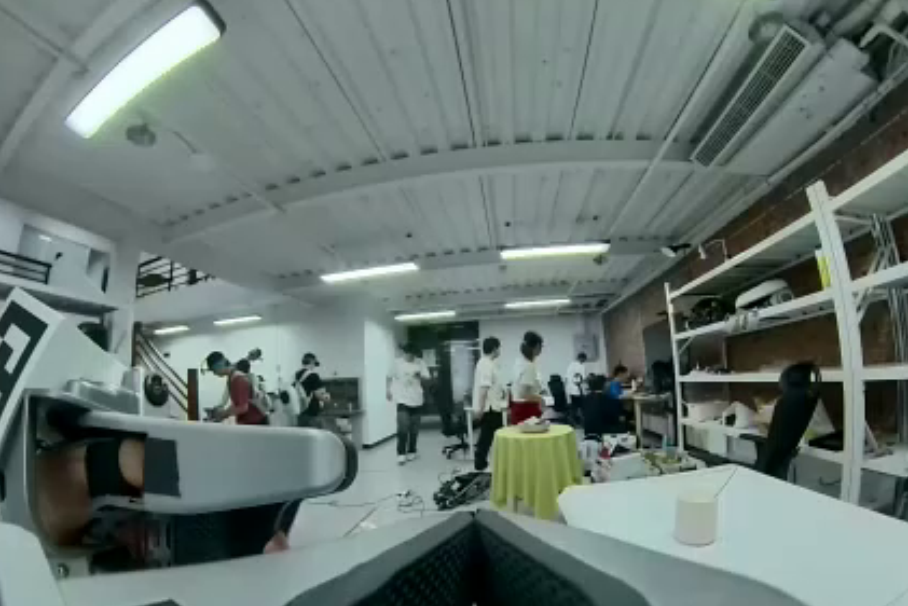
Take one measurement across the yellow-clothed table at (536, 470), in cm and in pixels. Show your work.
Actual span ≈ 67.4 cm
Edges: (490, 470), (581, 470)
Span in pixels = 581 - 490 = 91 px
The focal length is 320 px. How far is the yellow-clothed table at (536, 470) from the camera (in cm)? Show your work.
Depth = focal length × actual span / span in pixels = 320 × 67.4 / 91 = 237.0 cm
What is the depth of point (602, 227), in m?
3.818
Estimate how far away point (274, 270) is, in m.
4.435
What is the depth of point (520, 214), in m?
3.481
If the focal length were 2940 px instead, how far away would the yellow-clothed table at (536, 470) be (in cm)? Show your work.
Depth = focal length × actual span / span in pixels = 2940 × 67.4 / 91 = 2177.5 cm
